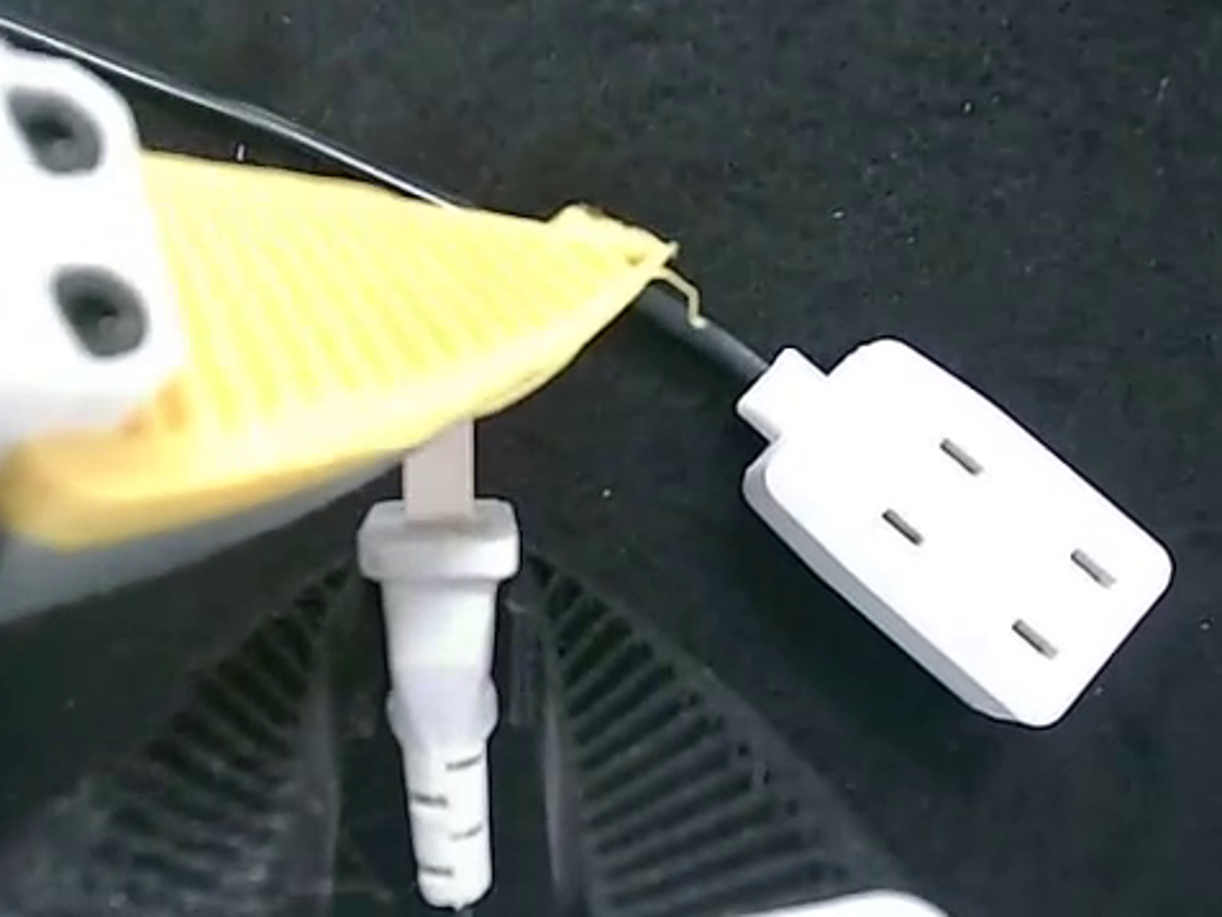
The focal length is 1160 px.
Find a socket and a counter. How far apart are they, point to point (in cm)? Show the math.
Socket: pixel (959, 526), depth ≈ 15.2 cm
Counter: pixel (1151, 142), depth ≈ 17.6 cm
Difference across the image ≈ 6.7 cm
Depth difference = 17.6 - 15.2 = 2.4 cm
Distance = √(difference across the image² + depth difference²) = √(6.7² + 2.4²) = 7.1 cm
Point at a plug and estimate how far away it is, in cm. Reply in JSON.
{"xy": [447, 680], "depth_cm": 11.8}
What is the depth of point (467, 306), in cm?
8.7
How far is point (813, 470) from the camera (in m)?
0.15
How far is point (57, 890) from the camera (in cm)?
8.1
